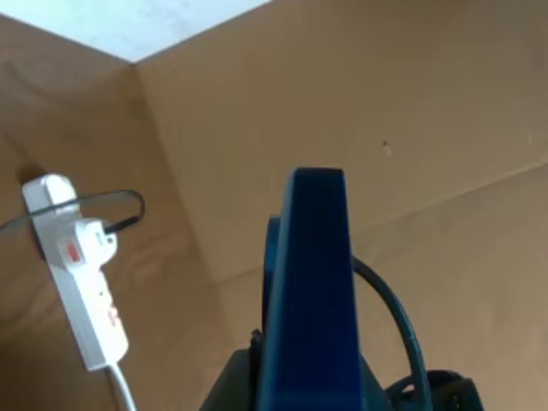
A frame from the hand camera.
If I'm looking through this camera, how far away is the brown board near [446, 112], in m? 0.925 metres.
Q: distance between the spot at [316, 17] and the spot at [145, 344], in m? 0.563 metres.
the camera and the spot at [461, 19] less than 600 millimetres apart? No.
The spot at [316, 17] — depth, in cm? 96.4 centimetres.
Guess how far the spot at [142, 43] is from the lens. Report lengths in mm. 978 millimetres.
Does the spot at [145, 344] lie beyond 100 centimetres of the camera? No.
